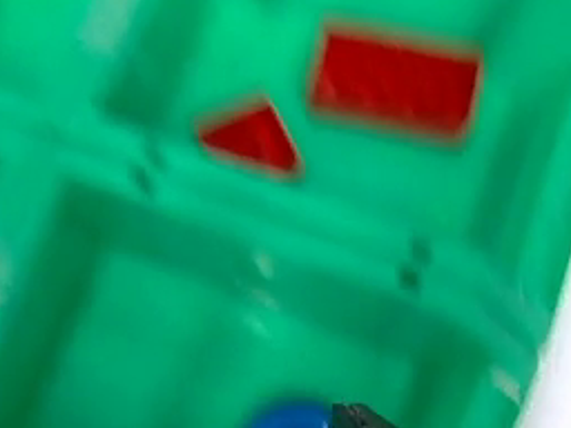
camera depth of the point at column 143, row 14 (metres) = 0.30
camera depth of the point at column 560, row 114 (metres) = 0.35
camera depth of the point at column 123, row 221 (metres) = 0.31
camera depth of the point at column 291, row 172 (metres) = 0.35
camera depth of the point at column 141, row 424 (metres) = 0.33
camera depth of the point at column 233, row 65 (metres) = 0.38
